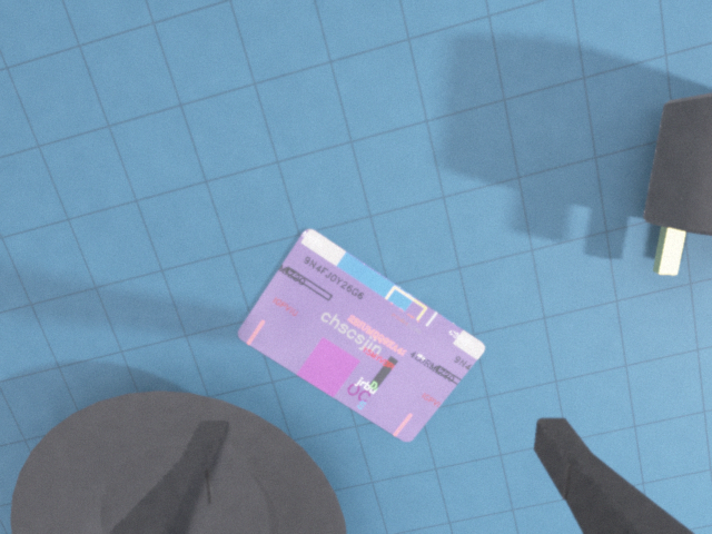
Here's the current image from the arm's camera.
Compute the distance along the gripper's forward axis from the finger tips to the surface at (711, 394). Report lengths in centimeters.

The surface at (711, 394): 4.3cm.

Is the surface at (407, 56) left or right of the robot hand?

I'm going with right.

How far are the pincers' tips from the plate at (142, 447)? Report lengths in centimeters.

It measures 11.3cm.

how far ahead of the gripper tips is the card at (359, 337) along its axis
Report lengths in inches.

It's 1.9in.

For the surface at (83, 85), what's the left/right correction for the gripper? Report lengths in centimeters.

10.6cm to the left.

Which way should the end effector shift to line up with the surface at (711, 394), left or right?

Right, that's it.

